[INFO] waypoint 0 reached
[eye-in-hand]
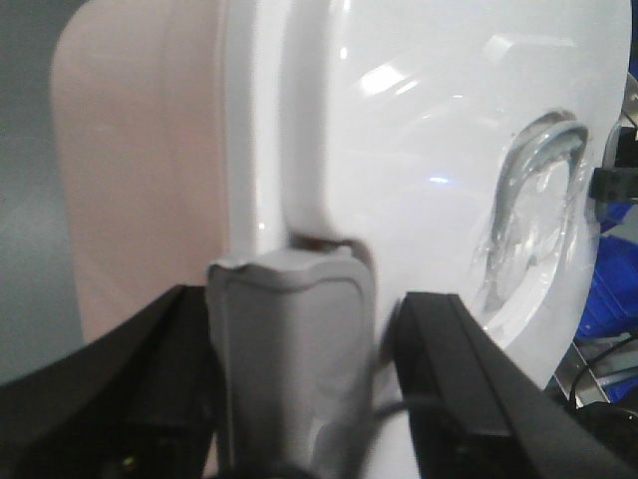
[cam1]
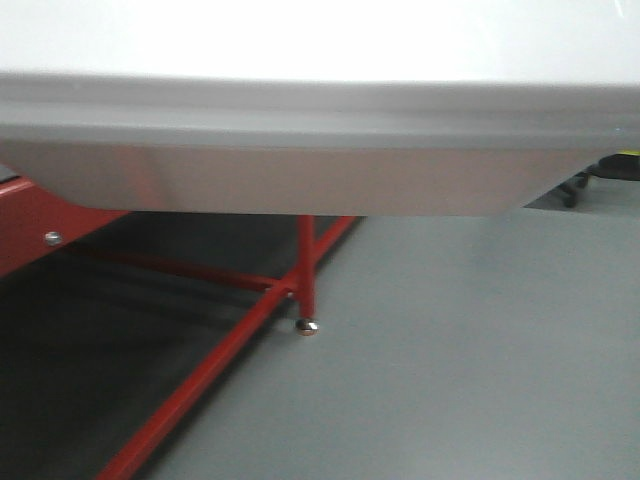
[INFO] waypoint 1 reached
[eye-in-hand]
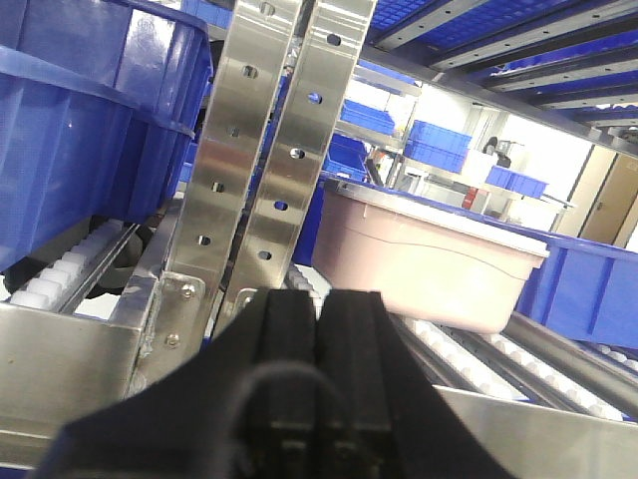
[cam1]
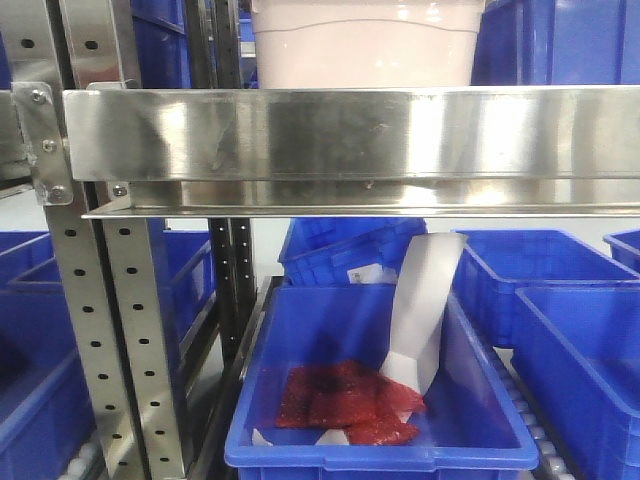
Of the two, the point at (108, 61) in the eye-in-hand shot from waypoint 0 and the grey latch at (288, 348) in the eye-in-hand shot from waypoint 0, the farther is the point at (108, 61) in the eye-in-hand shot from waypoint 0.
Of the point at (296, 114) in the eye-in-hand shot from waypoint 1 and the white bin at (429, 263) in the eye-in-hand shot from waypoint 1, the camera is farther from the white bin at (429, 263) in the eye-in-hand shot from waypoint 1.
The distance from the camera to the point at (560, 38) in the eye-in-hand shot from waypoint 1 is 87.2 centimeters.
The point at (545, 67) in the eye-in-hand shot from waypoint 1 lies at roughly 106.4 centimeters from the camera.
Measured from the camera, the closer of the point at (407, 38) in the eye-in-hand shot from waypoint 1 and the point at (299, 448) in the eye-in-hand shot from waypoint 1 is the point at (299, 448) in the eye-in-hand shot from waypoint 1.
